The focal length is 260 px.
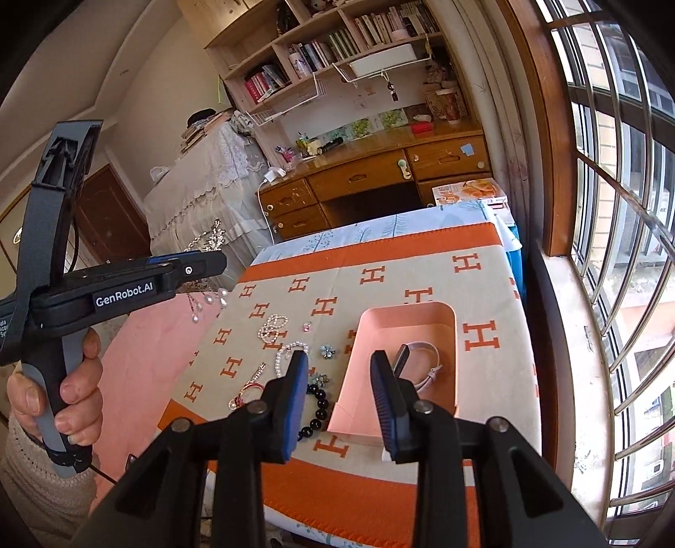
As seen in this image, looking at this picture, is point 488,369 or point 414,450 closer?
point 414,450

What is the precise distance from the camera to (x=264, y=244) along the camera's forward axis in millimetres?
1506

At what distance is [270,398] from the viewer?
8.6 centimetres

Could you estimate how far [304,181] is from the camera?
1.177m

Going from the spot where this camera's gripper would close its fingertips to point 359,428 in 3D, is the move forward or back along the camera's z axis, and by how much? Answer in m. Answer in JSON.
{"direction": "forward", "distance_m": 0.149}

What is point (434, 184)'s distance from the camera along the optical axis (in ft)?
3.182

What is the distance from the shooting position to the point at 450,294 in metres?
0.370

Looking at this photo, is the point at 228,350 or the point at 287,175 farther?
the point at 287,175

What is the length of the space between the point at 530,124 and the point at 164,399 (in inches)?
61.43

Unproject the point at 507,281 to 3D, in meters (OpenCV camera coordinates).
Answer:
(0.257, -0.013, 0.333)

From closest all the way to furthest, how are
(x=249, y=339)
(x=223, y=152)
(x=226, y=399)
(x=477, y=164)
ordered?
(x=226, y=399)
(x=249, y=339)
(x=477, y=164)
(x=223, y=152)

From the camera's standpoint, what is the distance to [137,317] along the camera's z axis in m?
1.439

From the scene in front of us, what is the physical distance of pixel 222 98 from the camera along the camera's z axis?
1073 millimetres

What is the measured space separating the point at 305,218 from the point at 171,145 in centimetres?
162.9

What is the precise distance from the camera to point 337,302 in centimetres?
46.7

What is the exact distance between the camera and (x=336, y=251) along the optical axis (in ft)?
1.965

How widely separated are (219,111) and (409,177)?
4.521 feet

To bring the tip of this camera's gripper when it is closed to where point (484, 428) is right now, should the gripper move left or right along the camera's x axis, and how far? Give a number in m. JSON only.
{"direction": "right", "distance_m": 0.047}

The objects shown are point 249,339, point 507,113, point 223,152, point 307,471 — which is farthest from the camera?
point 223,152

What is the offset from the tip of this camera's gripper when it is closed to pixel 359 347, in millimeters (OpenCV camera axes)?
(26, 39, 202)

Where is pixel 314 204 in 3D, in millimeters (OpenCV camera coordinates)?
(-125, -437, 1262)

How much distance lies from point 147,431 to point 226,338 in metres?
0.564

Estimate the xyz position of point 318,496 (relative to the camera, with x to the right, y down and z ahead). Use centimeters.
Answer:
(-2.3, 24.0, 22.9)

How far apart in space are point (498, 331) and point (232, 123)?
1619 millimetres

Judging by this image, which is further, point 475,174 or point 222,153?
point 222,153

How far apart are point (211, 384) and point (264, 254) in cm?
45.0

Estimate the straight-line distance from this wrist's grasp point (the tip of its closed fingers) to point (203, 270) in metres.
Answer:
0.111
